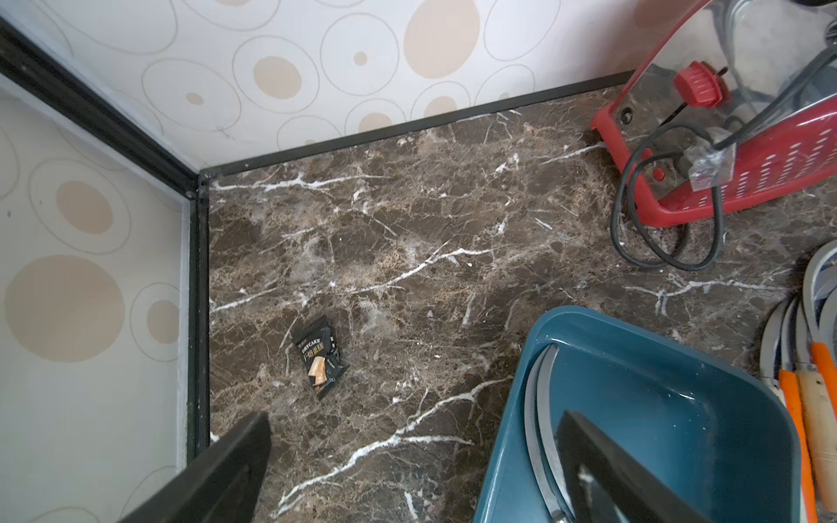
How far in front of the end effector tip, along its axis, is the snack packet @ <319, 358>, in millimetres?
Looks like 201 millimetres.
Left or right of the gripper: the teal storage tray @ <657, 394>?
It's right for the teal storage tray @ <657, 394>.
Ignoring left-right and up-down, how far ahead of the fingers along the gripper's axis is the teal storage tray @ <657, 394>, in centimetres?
Close to 17.3 centimetres.
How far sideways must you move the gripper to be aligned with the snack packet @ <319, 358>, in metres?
Estimate: 0.114 metres left.
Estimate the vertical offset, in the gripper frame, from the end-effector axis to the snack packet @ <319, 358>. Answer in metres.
You'd move 0.167 metres down.
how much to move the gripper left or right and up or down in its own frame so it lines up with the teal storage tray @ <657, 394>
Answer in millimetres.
It's 280 millimetres right and 193 millimetres down.
